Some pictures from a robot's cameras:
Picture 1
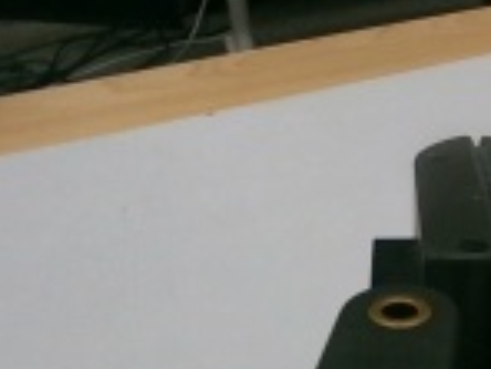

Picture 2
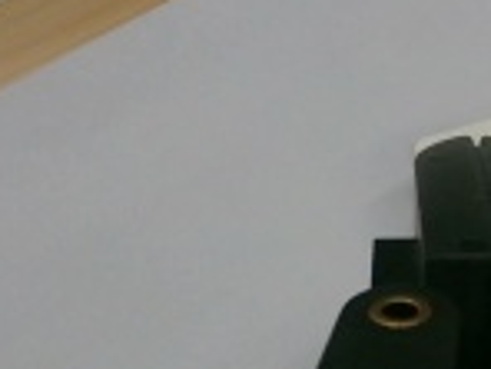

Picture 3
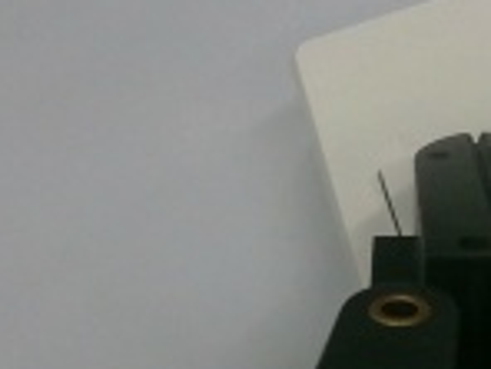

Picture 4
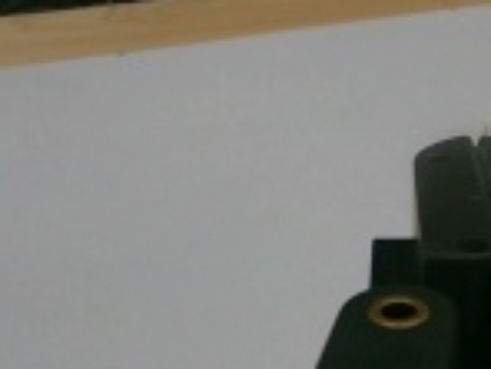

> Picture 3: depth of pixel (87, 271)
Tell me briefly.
Somewhere near 16.8 centimeters.
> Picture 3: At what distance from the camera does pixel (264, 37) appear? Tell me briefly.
Its depth is about 18.8 centimeters.
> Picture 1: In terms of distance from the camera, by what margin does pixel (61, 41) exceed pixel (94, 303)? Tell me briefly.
186.3 centimeters more distance.
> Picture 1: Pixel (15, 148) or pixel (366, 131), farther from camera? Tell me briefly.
Pixel (15, 148), it's more distant.
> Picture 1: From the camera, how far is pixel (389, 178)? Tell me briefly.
33.7 centimeters.
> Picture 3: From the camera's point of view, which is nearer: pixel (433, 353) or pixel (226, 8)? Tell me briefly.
Pixel (433, 353), by the look of it.
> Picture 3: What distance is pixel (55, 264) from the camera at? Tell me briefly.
Estimated at 17.1 centimeters.
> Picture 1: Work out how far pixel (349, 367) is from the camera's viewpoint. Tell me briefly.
It's about 6.8 centimeters away.
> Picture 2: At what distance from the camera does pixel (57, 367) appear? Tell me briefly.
Maybe 21.2 centimeters.
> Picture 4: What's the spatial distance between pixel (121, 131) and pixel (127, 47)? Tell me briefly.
That's roughly 10.9 centimeters.
